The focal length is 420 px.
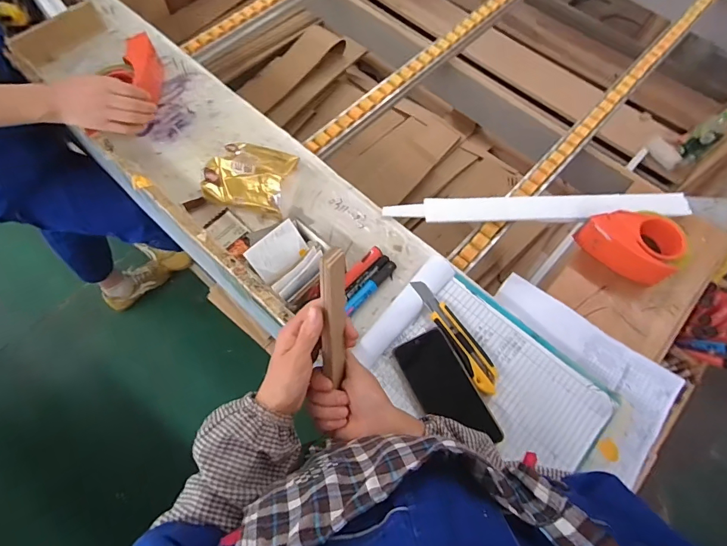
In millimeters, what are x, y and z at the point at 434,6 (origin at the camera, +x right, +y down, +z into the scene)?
(318, -1202, 1876)

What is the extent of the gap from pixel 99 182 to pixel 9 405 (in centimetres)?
104.6

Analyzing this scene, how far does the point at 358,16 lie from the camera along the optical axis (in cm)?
104.2

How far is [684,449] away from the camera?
131.5cm

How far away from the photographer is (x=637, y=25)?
2.000m

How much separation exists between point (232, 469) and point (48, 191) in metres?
0.714

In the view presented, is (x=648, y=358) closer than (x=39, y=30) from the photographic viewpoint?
Yes

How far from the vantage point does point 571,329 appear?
2.141 ft

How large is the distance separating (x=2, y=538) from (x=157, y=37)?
141.4 centimetres

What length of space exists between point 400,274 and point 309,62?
121.8 centimetres

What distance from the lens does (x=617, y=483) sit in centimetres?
38.5

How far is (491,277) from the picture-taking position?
124.4cm

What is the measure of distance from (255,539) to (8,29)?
0.992 metres

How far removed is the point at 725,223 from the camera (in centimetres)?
74.6

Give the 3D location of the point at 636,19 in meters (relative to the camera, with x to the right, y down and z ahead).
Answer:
(1.330, -1.237, 2.031)

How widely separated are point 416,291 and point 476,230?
0.184 metres

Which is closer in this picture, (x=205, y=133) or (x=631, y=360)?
(x=631, y=360)

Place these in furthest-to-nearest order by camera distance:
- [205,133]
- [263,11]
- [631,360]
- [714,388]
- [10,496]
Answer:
[714,388] → [10,496] → [263,11] → [205,133] → [631,360]

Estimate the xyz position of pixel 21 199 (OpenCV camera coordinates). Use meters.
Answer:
(-0.637, -0.136, 0.776)

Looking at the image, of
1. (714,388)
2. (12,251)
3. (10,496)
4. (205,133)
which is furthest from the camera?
(12,251)

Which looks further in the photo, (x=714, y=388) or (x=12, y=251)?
(x=12, y=251)

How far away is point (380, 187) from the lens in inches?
58.33

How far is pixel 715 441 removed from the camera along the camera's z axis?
50.80 inches
